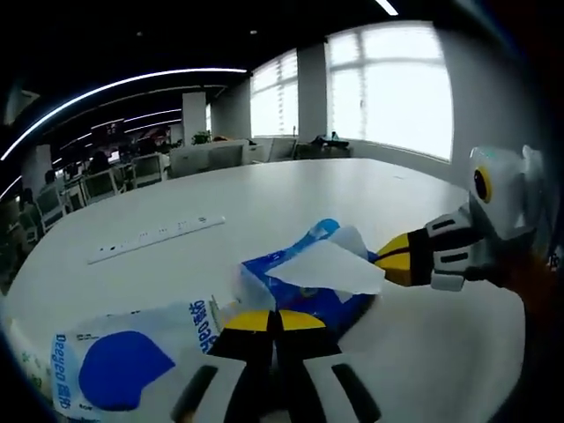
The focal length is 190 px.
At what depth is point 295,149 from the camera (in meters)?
2.188

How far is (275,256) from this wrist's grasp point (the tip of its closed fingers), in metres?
0.031

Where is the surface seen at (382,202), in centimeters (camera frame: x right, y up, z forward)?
(28.6, 5.7, 46.8)

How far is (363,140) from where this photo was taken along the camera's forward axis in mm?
1837

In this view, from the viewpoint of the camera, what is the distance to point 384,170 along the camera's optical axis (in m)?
0.961

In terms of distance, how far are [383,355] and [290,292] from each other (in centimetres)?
11.3

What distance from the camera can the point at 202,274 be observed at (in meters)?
0.217

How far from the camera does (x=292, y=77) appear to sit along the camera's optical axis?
2.419 metres

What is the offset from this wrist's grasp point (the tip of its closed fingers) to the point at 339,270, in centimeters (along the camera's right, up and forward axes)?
(4.6, 1.5, 0.5)

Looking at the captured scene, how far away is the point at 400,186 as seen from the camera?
64.6 cm

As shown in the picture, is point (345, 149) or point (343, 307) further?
point (345, 149)

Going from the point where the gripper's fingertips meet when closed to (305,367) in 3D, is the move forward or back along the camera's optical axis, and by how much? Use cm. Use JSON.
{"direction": "back", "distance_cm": 7.3}

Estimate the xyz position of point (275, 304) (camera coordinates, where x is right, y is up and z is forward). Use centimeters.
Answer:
(-0.4, -5.4, 11.4)

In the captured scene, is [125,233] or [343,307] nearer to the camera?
[343,307]

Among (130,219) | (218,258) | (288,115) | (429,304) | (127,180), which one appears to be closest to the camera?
(429,304)

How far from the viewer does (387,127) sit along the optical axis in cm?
153.2

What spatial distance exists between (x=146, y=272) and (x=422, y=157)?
1962mm

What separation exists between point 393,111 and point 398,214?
172.6 centimetres

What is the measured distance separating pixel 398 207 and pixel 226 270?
45.6 cm

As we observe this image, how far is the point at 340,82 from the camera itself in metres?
1.776

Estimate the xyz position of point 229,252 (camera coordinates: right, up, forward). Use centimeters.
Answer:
(-7.5, -4.4, 26.4)

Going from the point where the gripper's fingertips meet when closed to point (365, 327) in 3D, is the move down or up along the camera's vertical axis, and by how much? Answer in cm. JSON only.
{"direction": "down", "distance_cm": 5.3}

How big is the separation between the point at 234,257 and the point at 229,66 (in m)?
4.538

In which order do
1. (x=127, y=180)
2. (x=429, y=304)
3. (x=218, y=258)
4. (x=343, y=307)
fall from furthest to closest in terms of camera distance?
(x=127, y=180) > (x=218, y=258) > (x=429, y=304) > (x=343, y=307)

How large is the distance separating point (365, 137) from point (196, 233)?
2.112 meters

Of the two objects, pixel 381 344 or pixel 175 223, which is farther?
pixel 175 223

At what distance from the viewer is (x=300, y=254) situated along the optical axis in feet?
0.469
